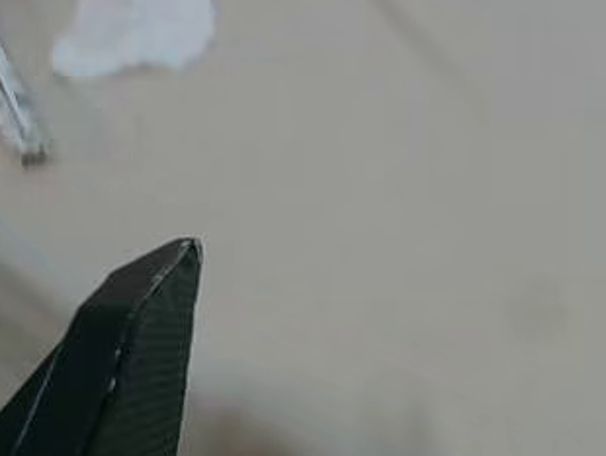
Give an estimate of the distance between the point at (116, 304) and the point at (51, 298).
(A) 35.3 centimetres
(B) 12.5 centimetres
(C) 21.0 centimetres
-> (A) 35.3 centimetres
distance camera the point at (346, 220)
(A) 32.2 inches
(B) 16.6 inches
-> (B) 16.6 inches
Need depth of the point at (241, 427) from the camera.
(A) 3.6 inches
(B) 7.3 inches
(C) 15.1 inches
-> (C) 15.1 inches
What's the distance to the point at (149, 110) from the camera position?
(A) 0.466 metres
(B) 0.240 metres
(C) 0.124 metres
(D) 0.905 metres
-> (A) 0.466 metres
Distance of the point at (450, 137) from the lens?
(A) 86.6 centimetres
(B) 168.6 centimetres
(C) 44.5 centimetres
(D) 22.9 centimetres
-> (C) 44.5 centimetres
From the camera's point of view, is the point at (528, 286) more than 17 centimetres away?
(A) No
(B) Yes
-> (B) Yes
